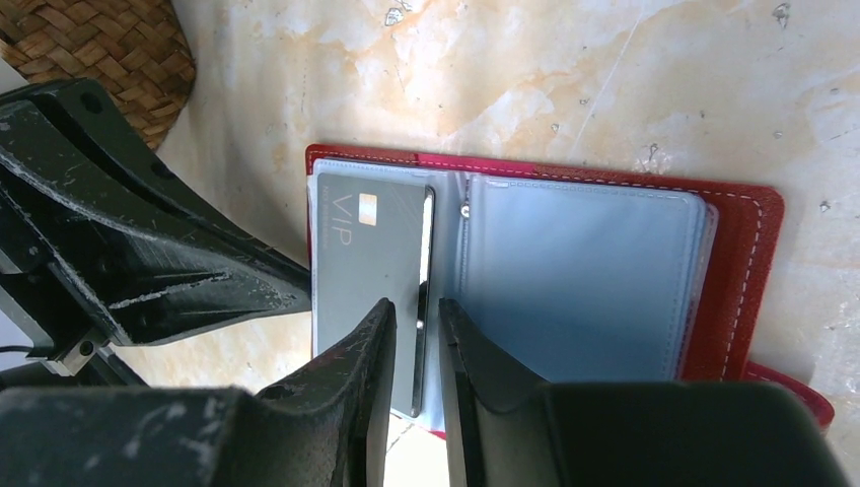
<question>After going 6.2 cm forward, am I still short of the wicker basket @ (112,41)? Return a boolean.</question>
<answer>true</answer>
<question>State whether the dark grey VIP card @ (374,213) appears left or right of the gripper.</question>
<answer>Going by the photo, left.</answer>
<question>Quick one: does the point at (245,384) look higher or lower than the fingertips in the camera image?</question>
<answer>In the camera image, the point at (245,384) appears lower than the fingertips.</answer>
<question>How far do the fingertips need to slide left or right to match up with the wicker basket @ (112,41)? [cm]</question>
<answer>About 14.8 cm left, I think.</answer>
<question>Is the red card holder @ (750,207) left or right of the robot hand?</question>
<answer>right</answer>
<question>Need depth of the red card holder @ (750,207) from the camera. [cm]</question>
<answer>Looks like 9.9 cm.</answer>
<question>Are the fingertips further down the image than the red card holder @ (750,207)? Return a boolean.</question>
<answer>True.</answer>
